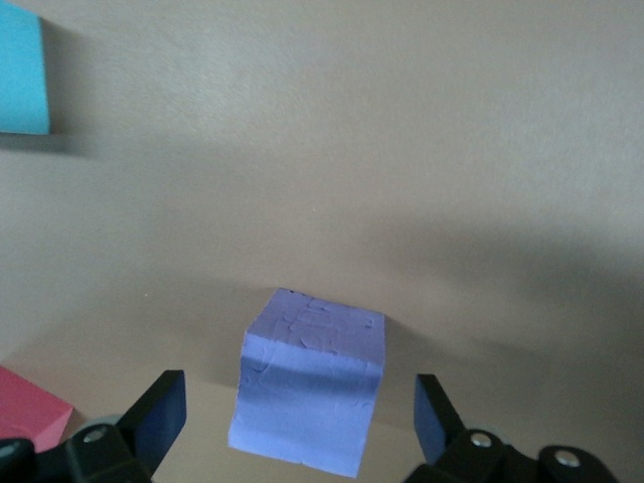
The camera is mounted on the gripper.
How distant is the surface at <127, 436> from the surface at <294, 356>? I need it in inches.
around 2.7 inches
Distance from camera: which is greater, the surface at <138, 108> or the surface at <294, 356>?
the surface at <138, 108>
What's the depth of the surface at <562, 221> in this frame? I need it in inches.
around 7.7 inches
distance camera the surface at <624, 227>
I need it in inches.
around 7.6 inches
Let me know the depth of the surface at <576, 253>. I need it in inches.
around 7.8 inches
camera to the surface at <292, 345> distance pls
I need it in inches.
around 6.5 inches
